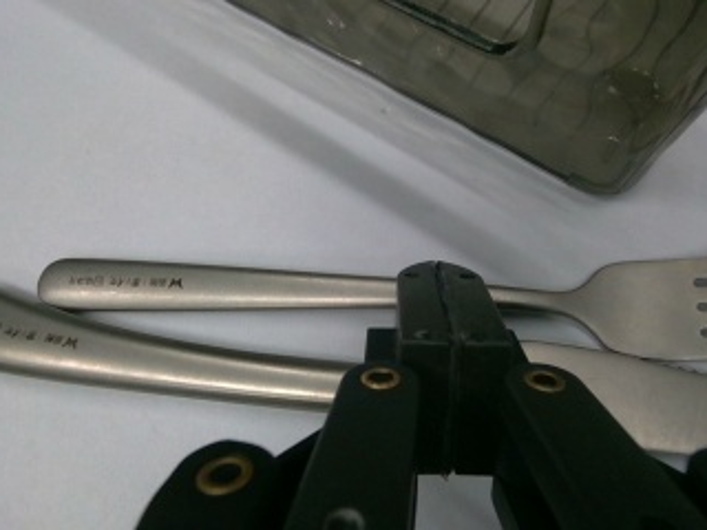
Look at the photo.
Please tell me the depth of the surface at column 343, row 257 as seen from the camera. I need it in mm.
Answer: 119
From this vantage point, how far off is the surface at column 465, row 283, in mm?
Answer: 89
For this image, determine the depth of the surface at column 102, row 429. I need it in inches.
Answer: 4.4
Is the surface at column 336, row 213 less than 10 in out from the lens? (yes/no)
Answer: yes
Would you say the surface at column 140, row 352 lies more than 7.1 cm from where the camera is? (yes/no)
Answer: yes
